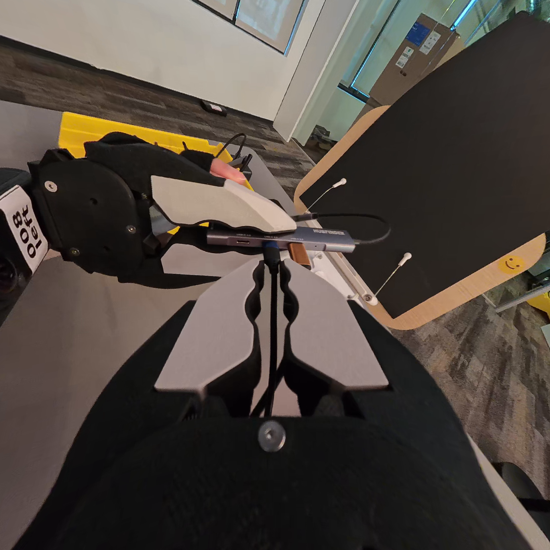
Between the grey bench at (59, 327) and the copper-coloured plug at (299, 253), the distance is 32.6 cm.
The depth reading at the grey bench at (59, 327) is 28.9 cm.
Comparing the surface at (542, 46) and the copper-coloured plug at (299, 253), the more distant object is the surface at (542, 46).
